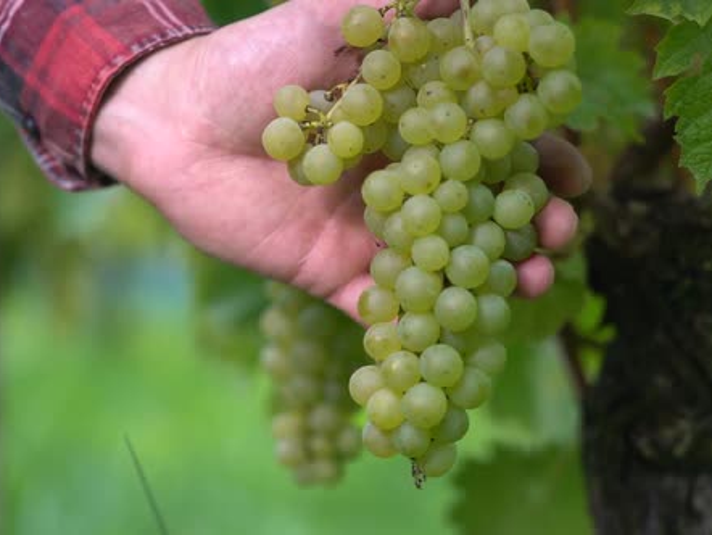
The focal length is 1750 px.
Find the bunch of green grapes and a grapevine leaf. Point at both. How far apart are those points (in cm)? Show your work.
Bunch of green grapes: pixel (311, 384), depth ≈ 116.8 cm
Grapevine leaf: pixel (609, 81), depth ≈ 104.4 cm
Gap across the image ≈ 26.5 cm
Depth gap = 116.8 - 104.4 = 12.4 cm
Distance = sqrt(gap across the image^2 + depth gap^2) = sqrt(26.5^2 + 12.4^2) = 29.3 cm
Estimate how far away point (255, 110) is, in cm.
95.5
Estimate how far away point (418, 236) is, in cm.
84.9
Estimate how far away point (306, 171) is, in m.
0.873
